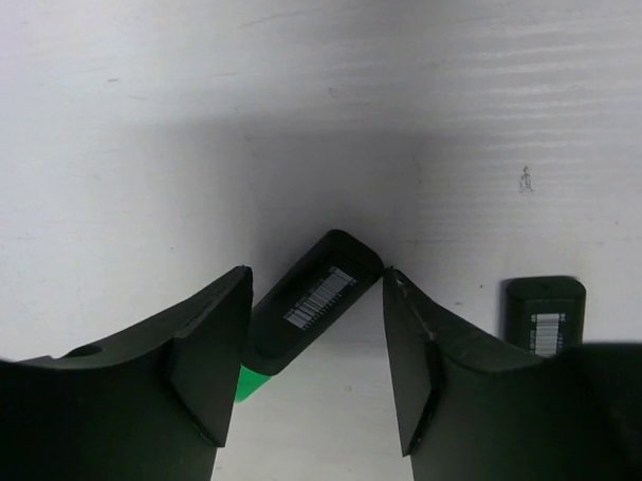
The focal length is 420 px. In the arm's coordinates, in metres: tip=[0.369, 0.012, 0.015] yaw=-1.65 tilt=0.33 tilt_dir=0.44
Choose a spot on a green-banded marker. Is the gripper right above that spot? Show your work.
Green-banded marker: at (312, 302)
Where the gripper would land: (315, 277)
Gap right in the picture ~ 0.000 m
Gap up in the picture ~ -0.007 m
Picture right, in the arm's axes = (cos(yaw), sin(yaw)) = (cos(-1.65), sin(-1.65)) = (-0.079, -0.997)
Picture up, in the arm's axes = (-sin(yaw), cos(yaw)) = (0.997, -0.079)
Move = gap right * picture right + gap up * picture up = 0.000 * (-0.079, -0.997) + (-0.007) * (0.997, -0.079) = (-0.007, 0.001) m
New position = tip + move = (0.369, 0.012) + (-0.007, 0.001) = (0.362, 0.013) m
Distance to move = sqrt((-0.007)**2 + 0.001**2) = 0.007 m
Lined up (within 0.02 m)? 0.007 < 0.02, so yes
